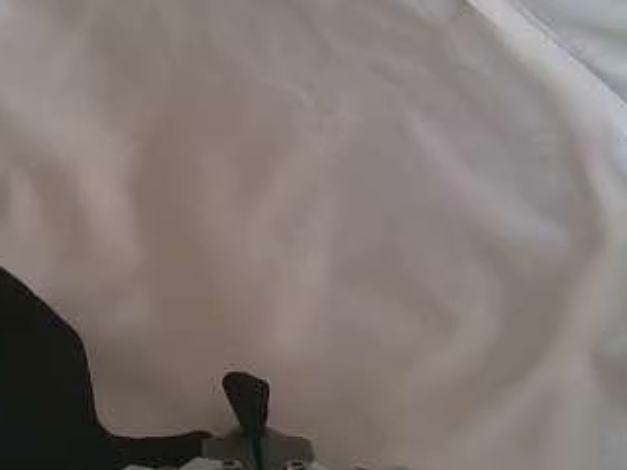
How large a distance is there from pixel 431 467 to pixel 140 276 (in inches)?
4.17

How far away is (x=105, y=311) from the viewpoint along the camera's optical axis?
0.750 ft

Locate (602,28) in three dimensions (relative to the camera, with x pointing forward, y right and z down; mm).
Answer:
(403, 140, -101)

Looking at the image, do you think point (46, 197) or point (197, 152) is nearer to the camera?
point (46, 197)

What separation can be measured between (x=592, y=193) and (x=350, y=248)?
0.12 metres

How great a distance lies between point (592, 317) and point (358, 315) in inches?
3.13

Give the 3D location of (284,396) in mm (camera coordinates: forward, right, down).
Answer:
(217, -9, 46)

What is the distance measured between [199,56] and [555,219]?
0.533 feet

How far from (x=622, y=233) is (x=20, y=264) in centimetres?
22.5

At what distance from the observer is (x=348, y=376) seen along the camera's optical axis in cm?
22.7

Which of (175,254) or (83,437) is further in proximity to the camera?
(175,254)

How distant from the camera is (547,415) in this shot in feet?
0.73

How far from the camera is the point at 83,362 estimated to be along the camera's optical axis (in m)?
0.21

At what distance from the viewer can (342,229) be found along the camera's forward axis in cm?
28.1

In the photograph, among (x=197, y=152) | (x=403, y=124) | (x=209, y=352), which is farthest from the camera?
(x=403, y=124)

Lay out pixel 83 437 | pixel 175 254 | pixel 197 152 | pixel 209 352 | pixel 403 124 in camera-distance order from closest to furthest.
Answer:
pixel 83 437
pixel 209 352
pixel 175 254
pixel 197 152
pixel 403 124

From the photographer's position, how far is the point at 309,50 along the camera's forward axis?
36.8 cm

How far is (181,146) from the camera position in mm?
292

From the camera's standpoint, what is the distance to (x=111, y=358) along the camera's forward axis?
0.710 feet

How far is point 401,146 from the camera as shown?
12.90 inches

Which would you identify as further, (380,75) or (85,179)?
(380,75)

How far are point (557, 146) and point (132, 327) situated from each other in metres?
0.22

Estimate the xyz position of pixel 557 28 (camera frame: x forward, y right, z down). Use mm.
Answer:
(410, 121, -103)
